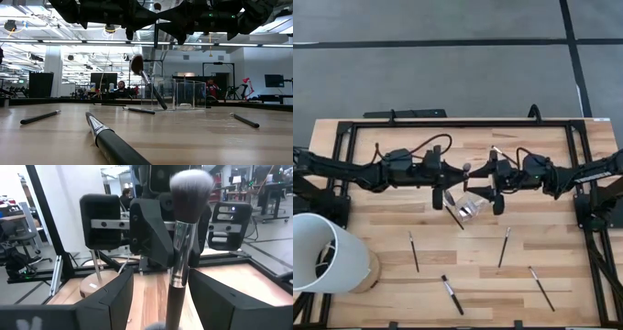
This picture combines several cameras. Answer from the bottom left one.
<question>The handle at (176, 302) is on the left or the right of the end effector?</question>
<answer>right</answer>
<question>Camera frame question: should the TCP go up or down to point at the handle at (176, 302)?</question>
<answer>down</answer>
